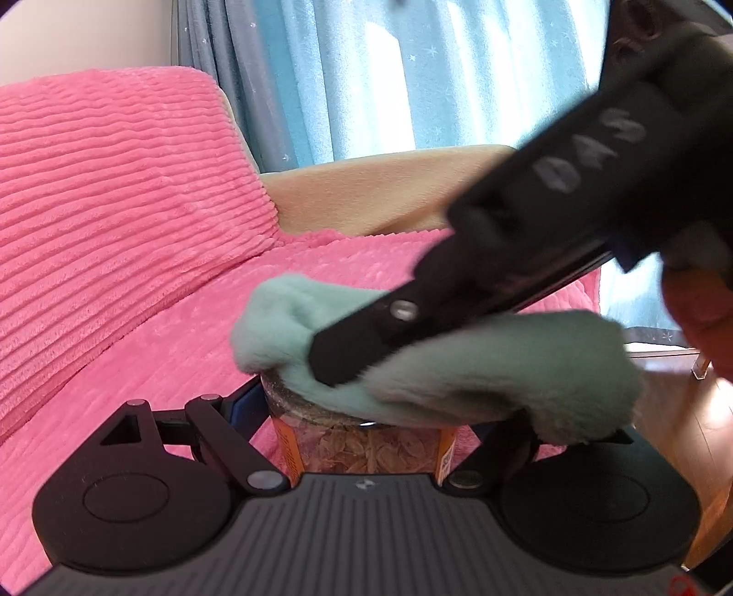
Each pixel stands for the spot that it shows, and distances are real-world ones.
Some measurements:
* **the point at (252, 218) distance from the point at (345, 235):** 19 cm
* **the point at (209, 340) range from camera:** 35 cm
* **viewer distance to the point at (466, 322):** 8 cm
